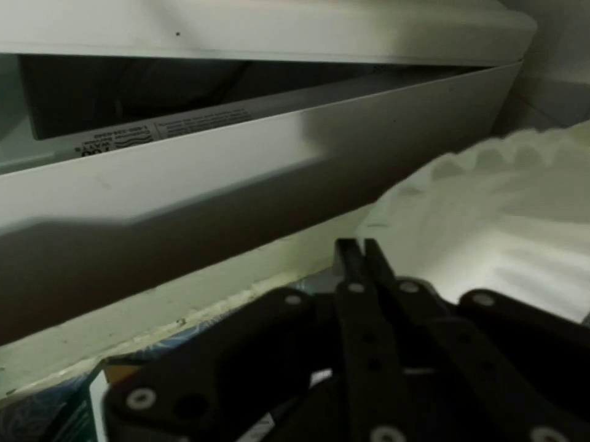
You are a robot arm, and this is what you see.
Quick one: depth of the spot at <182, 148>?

24.0 centimeters

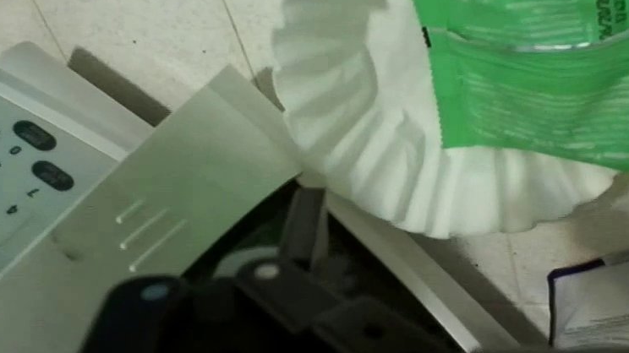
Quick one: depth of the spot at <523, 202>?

23.3 centimeters

